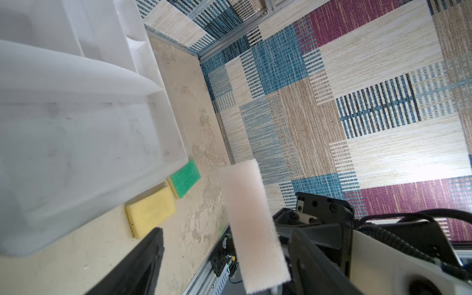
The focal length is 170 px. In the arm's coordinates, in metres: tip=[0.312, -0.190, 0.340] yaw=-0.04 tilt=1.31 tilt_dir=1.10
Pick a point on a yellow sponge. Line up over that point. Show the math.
Yellow sponge: at (150, 211)
Spot straight below the gripper: (41, 253)
Gap right in the picture ≈ 0.143 m
Gap up in the picture ≈ 0.082 m
Picture right, in the arm's axes = (cos(yaw), sin(yaw)) = (cos(-0.04), sin(-0.04)) = (0.999, -0.040)
Picture up, in the arm's axes = (-sin(yaw), cos(yaw)) = (0.040, 0.999)
Move = gap right * picture right + gap up * picture up = 0.143 * (0.999, -0.040) + 0.082 * (0.040, 0.999) = (0.146, 0.076) m
Goal = tip + move = (0.312, -0.190) + (0.146, 0.076) = (0.458, -0.114) m
Length of the move = sqrt(0.146^2 + 0.076^2) = 0.165 m
Lined up to begin with (within 0.02 m)? 0.165 >= 0.02, so no
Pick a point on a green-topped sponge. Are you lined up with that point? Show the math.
Green-topped sponge: at (185, 177)
Spot straight below the gripper: (41, 253)
Gap right in the picture ≈ 0.234 m
Gap up in the picture ≈ 0.194 m
Picture right, in the arm's axes = (cos(yaw), sin(yaw)) = (cos(-0.04), sin(-0.04)) = (0.999, -0.040)
Picture up, in the arm's axes = (-sin(yaw), cos(yaw)) = (0.040, 0.999)
Move = gap right * picture right + gap up * picture up = 0.234 * (0.999, -0.040) + 0.194 * (0.040, 0.999) = (0.242, 0.184) m
Goal = tip + move = (0.312, -0.190) + (0.242, 0.184) = (0.554, -0.006) m
Length of the move = sqrt(0.242^2 + 0.184^2) = 0.304 m
Lined up (within 0.02 m)? 0.304 >= 0.02, so no
